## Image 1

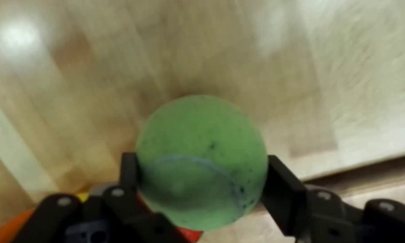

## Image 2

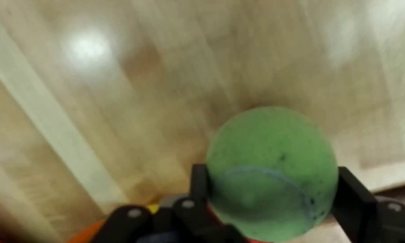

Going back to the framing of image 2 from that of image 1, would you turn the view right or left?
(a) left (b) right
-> (a) left
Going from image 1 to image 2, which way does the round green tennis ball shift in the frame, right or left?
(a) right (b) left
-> (a) right
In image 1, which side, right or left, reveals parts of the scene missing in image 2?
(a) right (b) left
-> (a) right
